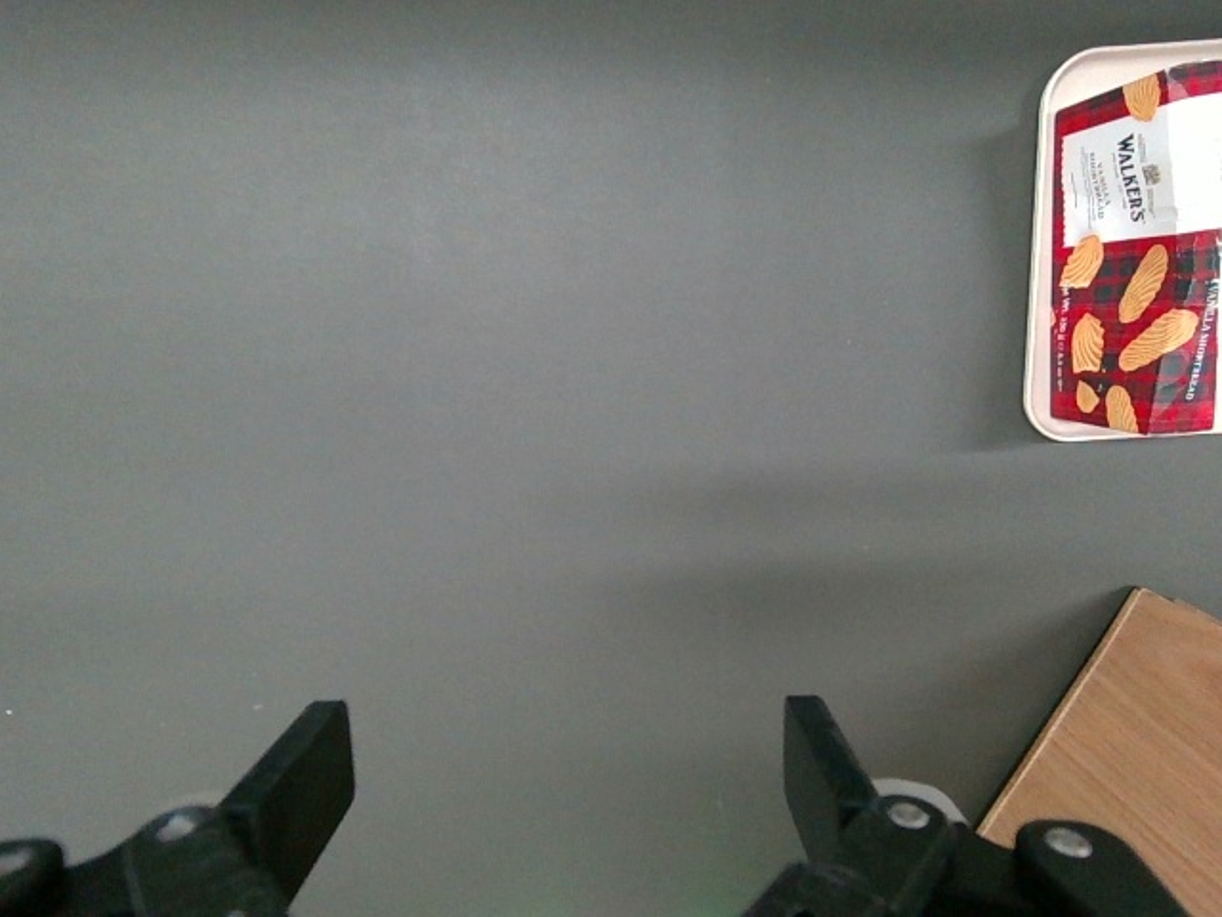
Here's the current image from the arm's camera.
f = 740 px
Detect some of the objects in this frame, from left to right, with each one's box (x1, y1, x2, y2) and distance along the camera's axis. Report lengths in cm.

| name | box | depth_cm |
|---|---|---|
| white tray | [1023, 40, 1222, 441] | 50.1 |
| red cookie package | [1041, 61, 1222, 436] | 46.0 |

